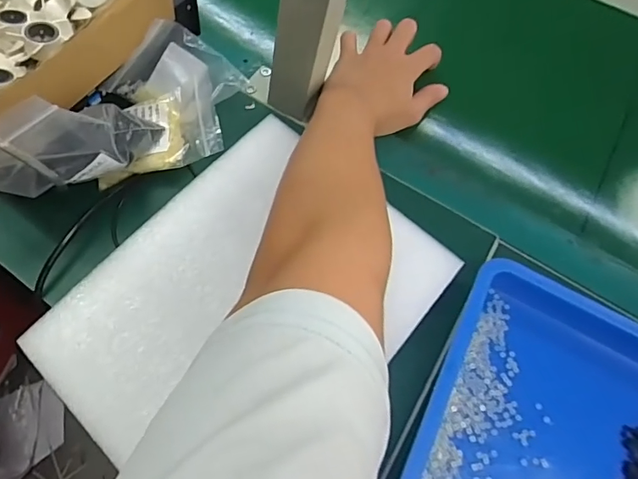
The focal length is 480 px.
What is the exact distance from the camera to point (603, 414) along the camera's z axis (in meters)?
0.385

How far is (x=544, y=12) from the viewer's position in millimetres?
572

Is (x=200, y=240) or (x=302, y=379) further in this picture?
(x=200, y=240)

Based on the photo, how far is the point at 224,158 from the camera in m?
0.372

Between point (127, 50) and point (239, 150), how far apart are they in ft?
0.393

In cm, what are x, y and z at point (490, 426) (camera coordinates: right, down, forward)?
(11.0, 12.2, 36.8)

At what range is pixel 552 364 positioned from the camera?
389 mm

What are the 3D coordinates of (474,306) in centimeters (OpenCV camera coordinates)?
(10.6, 4.4, 37.4)

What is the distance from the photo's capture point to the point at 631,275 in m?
0.457

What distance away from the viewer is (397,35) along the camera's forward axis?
45.1 centimetres

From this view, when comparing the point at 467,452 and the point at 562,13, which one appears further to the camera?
the point at 562,13

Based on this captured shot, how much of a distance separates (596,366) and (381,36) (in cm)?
31.6

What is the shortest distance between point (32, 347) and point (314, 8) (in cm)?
29.8

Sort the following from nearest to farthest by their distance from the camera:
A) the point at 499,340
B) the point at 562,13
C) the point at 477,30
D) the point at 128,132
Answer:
1. the point at 128,132
2. the point at 499,340
3. the point at 562,13
4. the point at 477,30

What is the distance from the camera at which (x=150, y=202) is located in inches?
15.18

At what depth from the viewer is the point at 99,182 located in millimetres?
377

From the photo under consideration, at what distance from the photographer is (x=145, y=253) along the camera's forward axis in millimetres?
334

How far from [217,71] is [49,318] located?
231mm

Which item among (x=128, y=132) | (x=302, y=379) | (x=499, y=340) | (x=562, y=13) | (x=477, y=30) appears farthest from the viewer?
(x=477, y=30)

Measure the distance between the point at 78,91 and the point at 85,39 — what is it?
5.0cm

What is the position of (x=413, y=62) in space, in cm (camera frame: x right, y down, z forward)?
(8.5, -16.8, 45.1)

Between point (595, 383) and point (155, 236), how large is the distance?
1.076 ft
